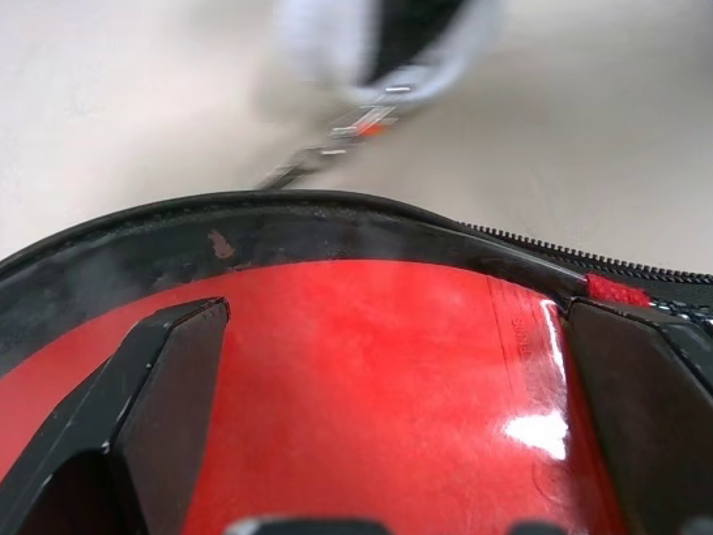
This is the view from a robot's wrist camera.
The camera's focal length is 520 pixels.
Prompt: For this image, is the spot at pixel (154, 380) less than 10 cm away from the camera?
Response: Yes.

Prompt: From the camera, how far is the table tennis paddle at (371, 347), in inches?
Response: 4.2 in.

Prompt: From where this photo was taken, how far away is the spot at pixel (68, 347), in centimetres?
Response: 11.0 cm.

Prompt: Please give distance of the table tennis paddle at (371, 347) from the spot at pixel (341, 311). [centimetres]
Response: 1.1 cm.

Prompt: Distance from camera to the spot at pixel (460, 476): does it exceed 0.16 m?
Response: No.

